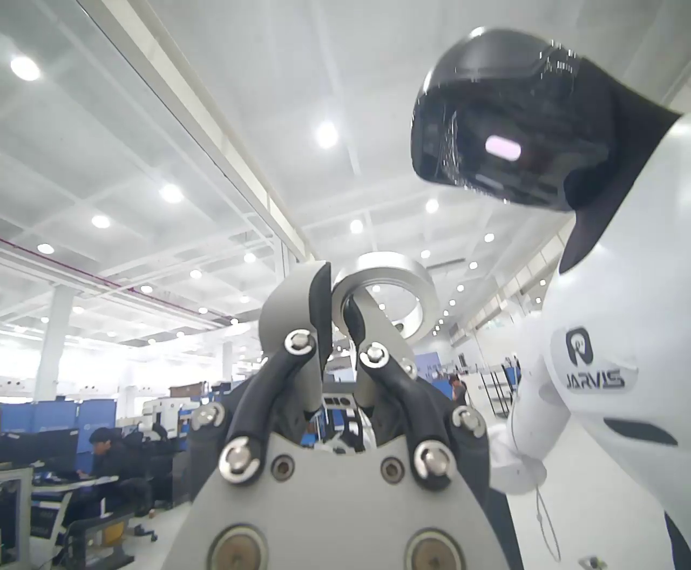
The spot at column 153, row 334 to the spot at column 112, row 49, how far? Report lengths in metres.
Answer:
6.775 metres.
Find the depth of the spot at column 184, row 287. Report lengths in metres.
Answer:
7.198 metres.
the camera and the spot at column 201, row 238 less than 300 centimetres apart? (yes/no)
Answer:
No.
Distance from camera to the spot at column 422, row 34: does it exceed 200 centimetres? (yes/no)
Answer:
Yes.
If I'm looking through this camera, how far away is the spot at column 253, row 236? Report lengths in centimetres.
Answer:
614.6 centimetres.
